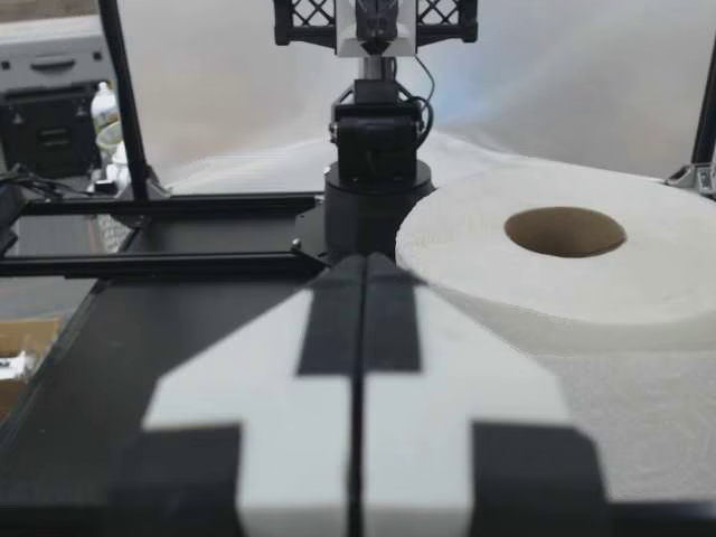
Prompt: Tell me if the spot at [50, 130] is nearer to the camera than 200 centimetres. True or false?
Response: false

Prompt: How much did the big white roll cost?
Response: I can't tell its price from the photo.

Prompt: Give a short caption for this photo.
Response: Robot gripper facing a large white paper roll

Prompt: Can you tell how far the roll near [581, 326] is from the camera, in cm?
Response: 21.5 centimetres

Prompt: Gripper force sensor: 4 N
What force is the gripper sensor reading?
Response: 4 N

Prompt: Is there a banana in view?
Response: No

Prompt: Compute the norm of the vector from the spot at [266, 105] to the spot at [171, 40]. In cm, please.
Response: 18.9 centimetres

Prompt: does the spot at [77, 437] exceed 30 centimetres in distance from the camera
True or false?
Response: true

